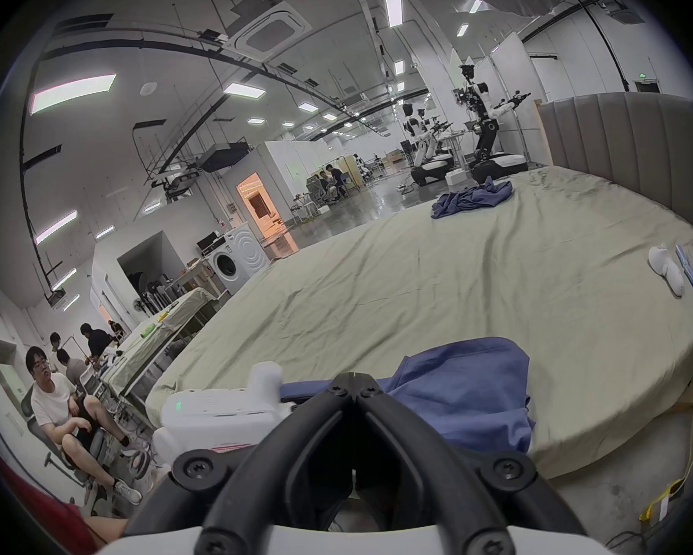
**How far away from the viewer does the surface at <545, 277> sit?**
approximately 314mm

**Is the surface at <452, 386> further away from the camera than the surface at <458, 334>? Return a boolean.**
false

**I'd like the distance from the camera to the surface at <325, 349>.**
approximately 447mm

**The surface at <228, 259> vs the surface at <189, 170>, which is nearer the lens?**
the surface at <228, 259>

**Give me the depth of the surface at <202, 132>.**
approximately 5674mm

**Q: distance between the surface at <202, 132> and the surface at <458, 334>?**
approximately 8976mm

